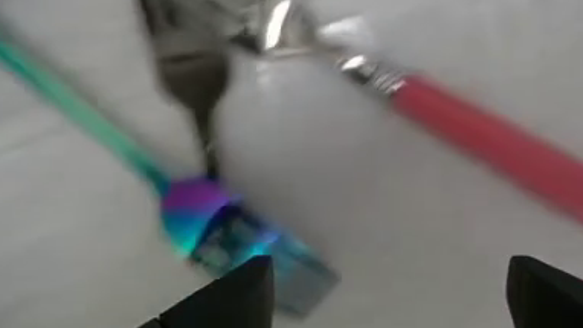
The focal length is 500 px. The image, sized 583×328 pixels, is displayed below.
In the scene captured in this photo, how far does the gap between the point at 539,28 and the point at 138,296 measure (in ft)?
0.597

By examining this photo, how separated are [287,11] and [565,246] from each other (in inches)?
5.55

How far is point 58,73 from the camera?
0.185 m

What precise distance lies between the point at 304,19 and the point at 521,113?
0.294 ft

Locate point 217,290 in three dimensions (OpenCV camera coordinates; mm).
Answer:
(-13, 22, 88)

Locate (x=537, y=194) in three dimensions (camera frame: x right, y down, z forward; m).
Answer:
(0.096, 0.012, 0.182)

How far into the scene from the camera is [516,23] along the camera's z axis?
182 mm

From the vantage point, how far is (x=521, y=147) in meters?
0.177

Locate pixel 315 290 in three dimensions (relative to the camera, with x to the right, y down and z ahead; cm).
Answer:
(0.9, 4.8, 18.6)

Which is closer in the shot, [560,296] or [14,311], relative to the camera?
[560,296]

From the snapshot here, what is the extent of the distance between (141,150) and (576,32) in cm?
16.9

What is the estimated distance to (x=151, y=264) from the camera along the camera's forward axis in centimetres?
18.7

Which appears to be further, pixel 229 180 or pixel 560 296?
pixel 229 180

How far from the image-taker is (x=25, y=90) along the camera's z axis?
0.608ft

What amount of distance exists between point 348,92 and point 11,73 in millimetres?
119

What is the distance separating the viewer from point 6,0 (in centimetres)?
18.4

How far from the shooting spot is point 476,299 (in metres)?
0.186

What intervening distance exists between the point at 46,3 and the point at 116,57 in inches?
1.15

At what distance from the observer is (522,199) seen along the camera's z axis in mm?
184

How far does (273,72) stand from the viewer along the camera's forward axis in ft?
0.603

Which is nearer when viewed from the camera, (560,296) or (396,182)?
(560,296)
